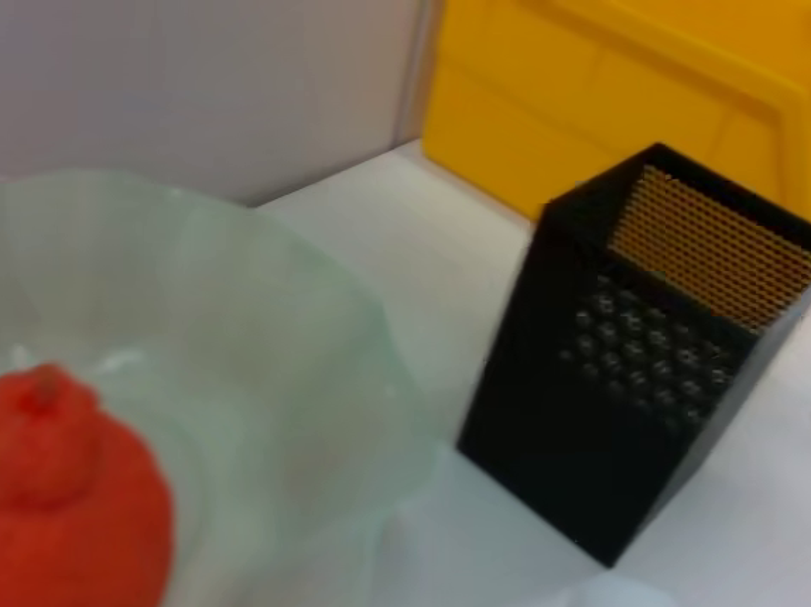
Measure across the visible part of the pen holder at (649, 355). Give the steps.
True size ≈ 12.8 cm
Edge pixels: (514, 494), (729, 181)
Size in the image = √((729 − 514)² + (494 − 181)²) = 380 px
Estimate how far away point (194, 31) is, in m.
0.337
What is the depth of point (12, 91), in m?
0.297
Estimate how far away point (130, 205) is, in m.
0.317
